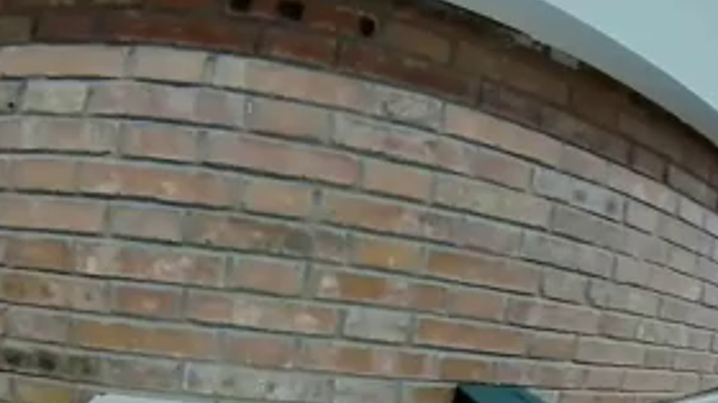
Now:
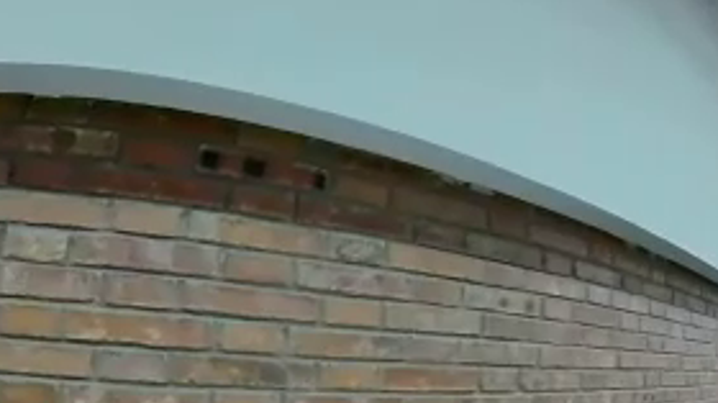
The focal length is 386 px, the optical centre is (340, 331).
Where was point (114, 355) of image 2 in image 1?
[128, 210]
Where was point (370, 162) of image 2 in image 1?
[430, 13]
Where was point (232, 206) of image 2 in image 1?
[263, 51]
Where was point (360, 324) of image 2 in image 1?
[405, 195]
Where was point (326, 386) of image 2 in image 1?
[360, 261]
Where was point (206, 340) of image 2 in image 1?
[227, 197]
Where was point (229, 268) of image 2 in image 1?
[256, 118]
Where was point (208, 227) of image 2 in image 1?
[236, 73]
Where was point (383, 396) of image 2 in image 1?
[424, 282]
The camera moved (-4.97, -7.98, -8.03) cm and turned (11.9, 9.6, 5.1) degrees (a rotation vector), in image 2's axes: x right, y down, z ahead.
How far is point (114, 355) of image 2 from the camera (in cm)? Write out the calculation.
Match in image 1: (128, 210)
Lens distortion: too large to triangulate
Depth: about 55.8 cm
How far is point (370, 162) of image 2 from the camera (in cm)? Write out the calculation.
Match in image 1: (430, 13)
Lens distortion: too large to triangulate
Depth: about 70.2 cm
